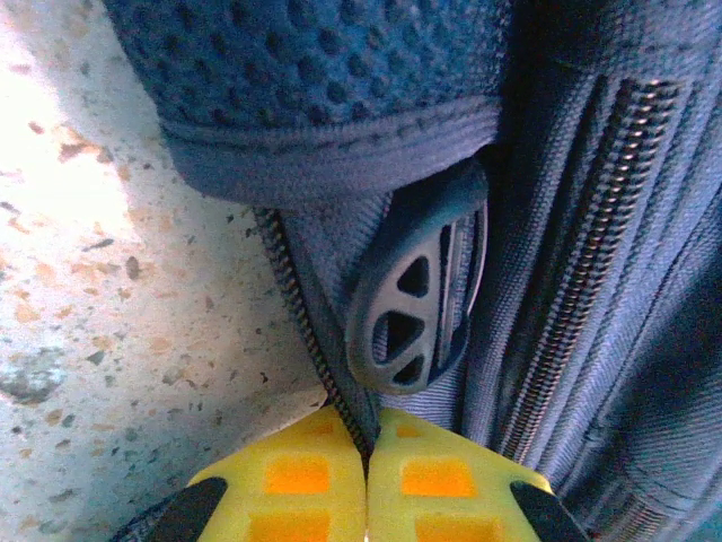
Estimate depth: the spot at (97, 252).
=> around 6.3cm
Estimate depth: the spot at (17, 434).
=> around 6.2cm
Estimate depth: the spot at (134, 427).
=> around 7.6cm
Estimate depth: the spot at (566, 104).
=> around 6.3cm
